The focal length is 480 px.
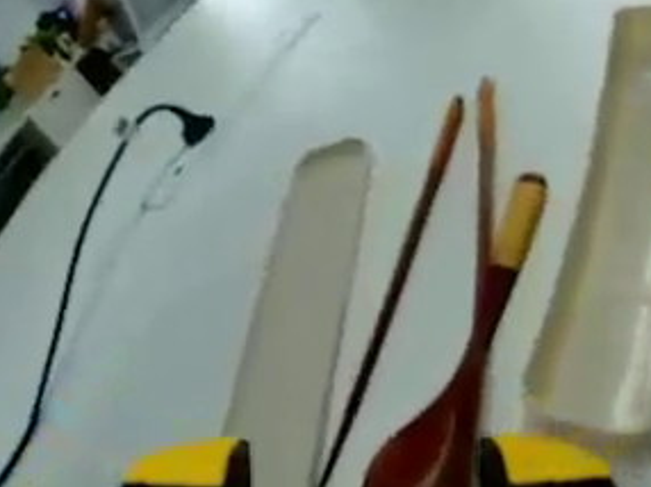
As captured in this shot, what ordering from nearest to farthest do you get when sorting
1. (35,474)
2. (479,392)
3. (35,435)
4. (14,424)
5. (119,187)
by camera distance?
(479,392), (35,474), (35,435), (14,424), (119,187)

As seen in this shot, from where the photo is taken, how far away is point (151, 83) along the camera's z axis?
2.401 feet

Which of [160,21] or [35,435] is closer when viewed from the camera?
[35,435]

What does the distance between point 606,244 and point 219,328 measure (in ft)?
0.68

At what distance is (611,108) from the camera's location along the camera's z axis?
0.21m

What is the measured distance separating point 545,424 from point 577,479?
0.08 metres

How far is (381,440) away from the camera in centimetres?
17.9

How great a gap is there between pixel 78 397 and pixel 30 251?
1.209ft

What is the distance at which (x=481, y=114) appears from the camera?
0.840 ft

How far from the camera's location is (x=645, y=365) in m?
0.14

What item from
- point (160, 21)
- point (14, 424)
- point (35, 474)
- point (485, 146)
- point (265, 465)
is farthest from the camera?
point (160, 21)

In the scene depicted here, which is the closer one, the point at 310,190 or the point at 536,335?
the point at 536,335

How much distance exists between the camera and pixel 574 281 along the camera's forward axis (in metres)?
0.17

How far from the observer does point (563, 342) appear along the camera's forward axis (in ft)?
0.53

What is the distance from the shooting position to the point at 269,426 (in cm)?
20.9

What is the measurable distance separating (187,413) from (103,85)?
285.0cm

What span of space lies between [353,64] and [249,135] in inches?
4.22

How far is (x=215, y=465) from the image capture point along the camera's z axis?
0.09 metres

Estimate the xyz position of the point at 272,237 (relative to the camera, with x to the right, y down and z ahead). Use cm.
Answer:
(-3.3, -0.3, 29.4)

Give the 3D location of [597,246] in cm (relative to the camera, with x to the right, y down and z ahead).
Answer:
(11.2, 0.2, 17.4)

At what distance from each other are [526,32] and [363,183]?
0.16m

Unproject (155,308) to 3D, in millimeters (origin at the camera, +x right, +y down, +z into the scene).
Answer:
(-120, 46, 319)

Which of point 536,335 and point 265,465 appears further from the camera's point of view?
point 265,465
